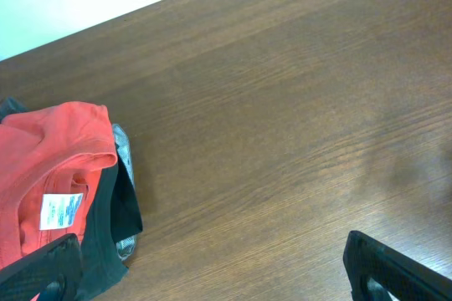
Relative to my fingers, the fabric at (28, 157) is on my left.
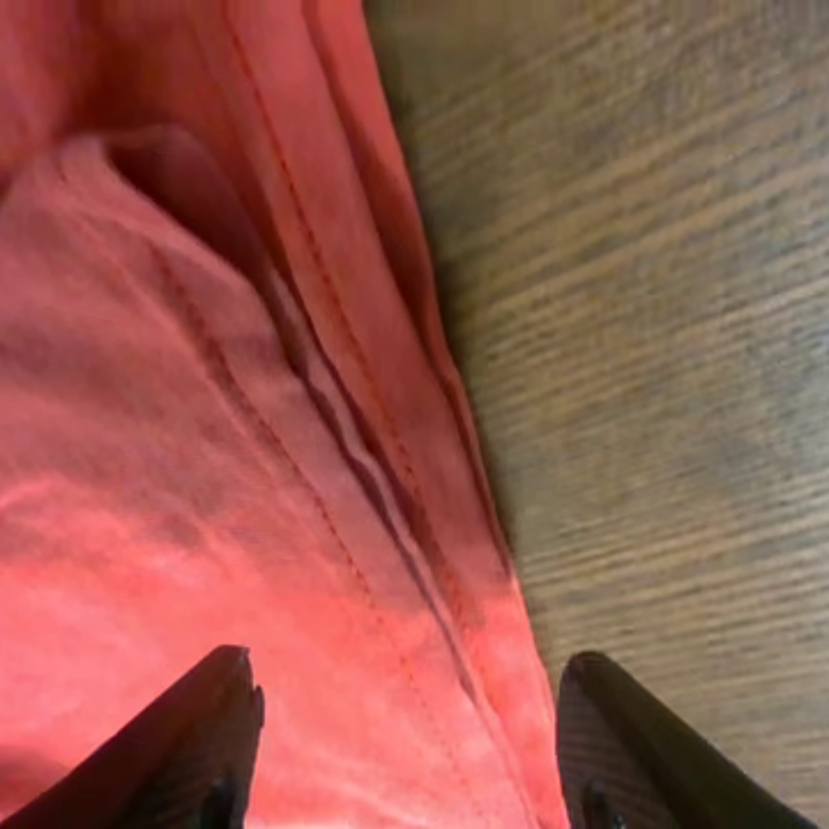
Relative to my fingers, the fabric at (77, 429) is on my left.
